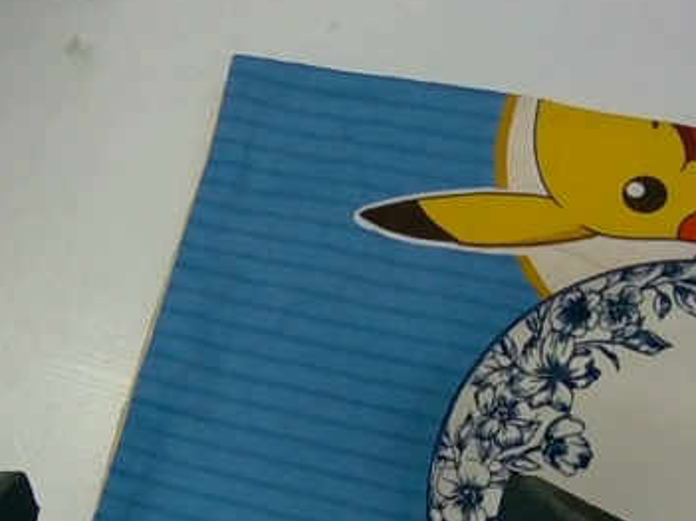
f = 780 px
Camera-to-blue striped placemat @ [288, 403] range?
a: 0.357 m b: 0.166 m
a
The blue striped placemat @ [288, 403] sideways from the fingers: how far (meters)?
0.011 m to the right
